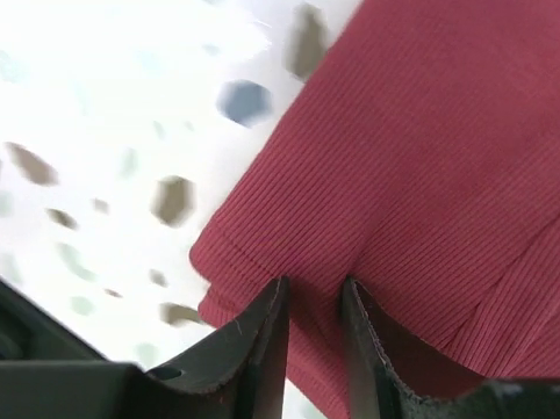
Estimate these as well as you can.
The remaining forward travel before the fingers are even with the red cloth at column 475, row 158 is 1.3 cm.
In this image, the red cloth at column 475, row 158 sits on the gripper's right.
